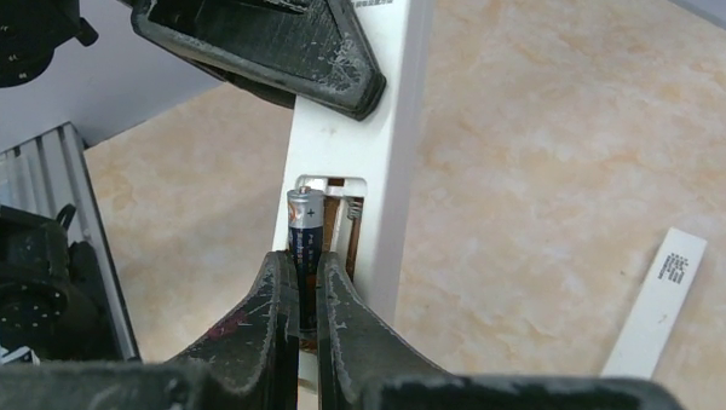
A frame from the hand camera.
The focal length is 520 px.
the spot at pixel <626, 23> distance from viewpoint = 62.9 cm
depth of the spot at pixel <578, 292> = 45.0 cm
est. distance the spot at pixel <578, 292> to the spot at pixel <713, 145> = 21.1 cm
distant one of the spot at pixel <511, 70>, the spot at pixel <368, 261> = The spot at pixel <511, 70>
